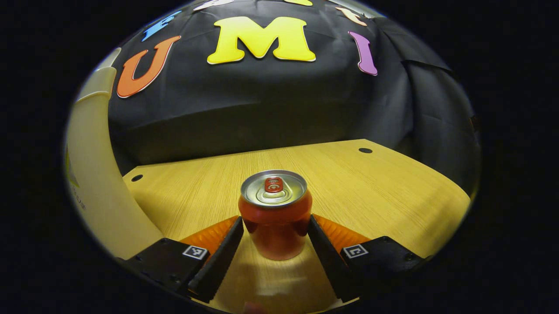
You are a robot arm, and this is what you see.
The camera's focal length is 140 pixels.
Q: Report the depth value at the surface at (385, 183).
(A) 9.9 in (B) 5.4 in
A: A
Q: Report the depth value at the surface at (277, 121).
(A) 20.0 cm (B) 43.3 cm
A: B
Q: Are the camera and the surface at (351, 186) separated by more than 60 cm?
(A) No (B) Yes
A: A
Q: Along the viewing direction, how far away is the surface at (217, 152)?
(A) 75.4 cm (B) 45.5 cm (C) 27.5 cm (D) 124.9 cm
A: B
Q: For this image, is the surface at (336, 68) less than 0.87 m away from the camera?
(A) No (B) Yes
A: B
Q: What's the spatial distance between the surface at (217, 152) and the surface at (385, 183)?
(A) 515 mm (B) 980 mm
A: A
